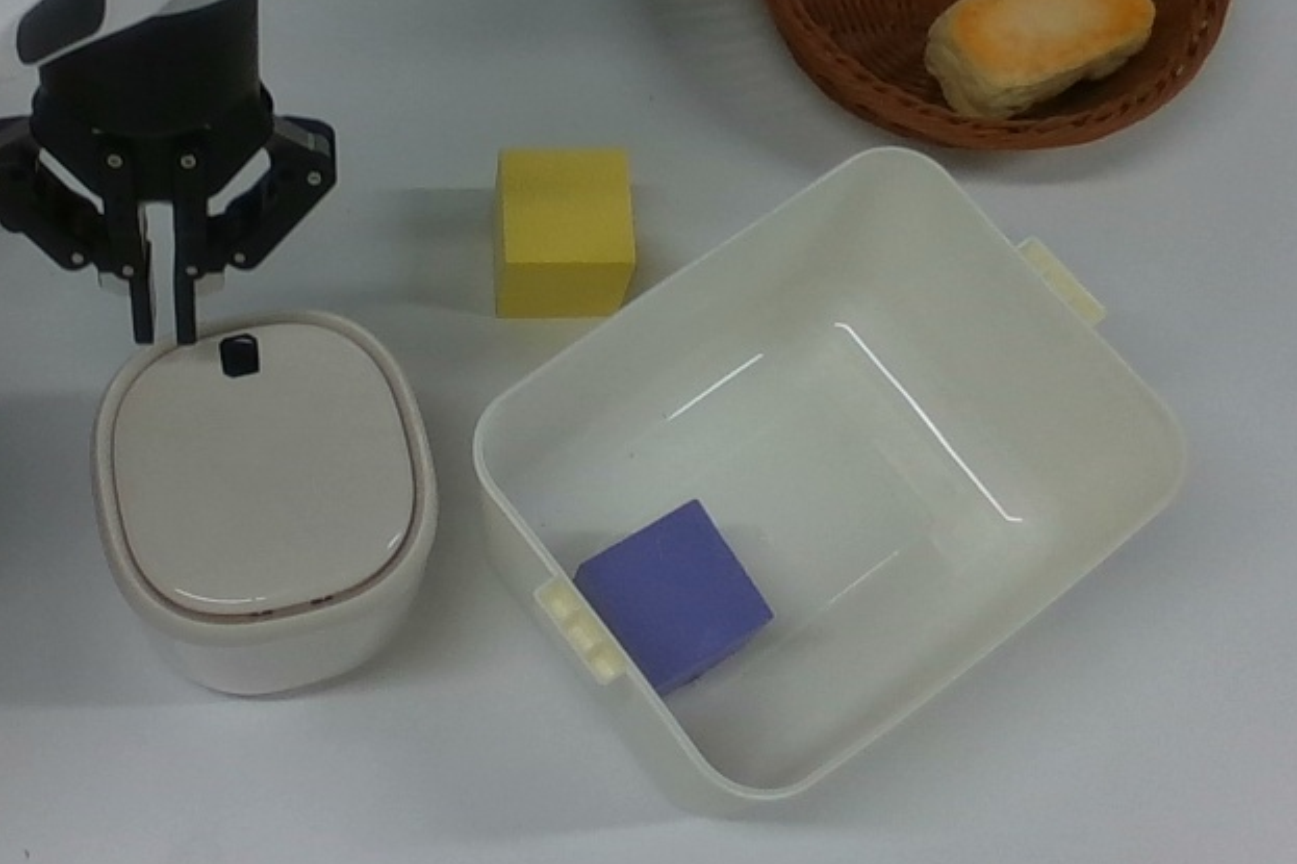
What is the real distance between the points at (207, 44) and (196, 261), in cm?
11.6
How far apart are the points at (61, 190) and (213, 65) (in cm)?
11.4
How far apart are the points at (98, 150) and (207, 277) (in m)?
0.080
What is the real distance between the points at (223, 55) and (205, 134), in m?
0.050
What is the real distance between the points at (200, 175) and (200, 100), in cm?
4.7
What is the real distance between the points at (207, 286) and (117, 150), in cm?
8.3
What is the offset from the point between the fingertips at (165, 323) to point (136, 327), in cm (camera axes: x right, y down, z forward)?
-0.9, 0.1, -1.6
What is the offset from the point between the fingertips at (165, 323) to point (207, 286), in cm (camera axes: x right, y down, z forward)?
1.9, -1.5, -2.4
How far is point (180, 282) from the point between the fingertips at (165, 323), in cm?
3.7
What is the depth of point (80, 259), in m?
0.680
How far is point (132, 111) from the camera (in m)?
0.600
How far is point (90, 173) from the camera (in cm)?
65.3
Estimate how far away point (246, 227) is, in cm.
67.7
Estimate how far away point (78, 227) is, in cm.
68.3
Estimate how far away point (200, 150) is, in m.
0.641
